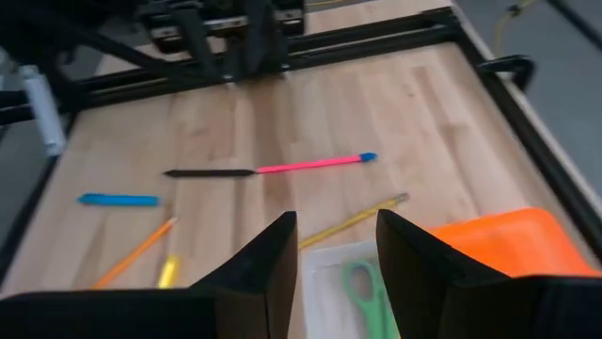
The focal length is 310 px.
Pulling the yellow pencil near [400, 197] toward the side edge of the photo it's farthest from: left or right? left
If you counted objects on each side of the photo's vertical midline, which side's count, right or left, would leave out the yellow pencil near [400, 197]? left
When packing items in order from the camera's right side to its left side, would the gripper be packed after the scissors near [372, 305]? yes
